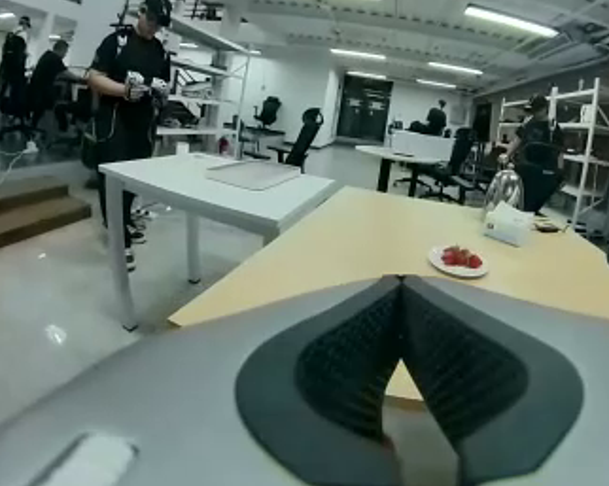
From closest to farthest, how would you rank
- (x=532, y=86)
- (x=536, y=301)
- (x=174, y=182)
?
(x=536, y=301) → (x=174, y=182) → (x=532, y=86)

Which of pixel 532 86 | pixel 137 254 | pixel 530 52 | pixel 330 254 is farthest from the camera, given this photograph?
pixel 532 86

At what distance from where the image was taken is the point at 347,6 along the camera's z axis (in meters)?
3.41

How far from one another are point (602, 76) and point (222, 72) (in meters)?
5.40

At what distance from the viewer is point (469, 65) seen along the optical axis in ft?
12.03

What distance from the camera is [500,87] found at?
3.67 metres

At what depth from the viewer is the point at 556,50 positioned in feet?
7.60

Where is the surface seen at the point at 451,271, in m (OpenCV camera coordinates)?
(0.320, 0.080, 0.606)

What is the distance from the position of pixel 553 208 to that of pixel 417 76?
10.986 feet

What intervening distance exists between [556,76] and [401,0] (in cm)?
312.8

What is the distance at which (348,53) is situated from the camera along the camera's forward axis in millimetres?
4253

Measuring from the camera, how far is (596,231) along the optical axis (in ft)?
7.28

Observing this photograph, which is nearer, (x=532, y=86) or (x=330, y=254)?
(x=330, y=254)

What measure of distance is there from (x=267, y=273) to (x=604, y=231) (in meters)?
3.34

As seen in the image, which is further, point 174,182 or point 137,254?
point 137,254

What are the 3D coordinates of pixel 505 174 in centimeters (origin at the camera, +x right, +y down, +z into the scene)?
(72.6, -21.1, 85.5)

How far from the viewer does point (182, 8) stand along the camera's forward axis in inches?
97.71

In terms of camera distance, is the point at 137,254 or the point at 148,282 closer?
the point at 148,282

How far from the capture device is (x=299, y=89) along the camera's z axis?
483.4 centimetres

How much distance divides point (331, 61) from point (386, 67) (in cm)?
103.2

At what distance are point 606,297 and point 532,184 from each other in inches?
46.37

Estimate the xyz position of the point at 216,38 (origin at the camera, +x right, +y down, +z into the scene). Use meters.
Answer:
(-1.288, -2.436, 3.100)

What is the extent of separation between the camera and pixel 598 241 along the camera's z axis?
2.36 metres
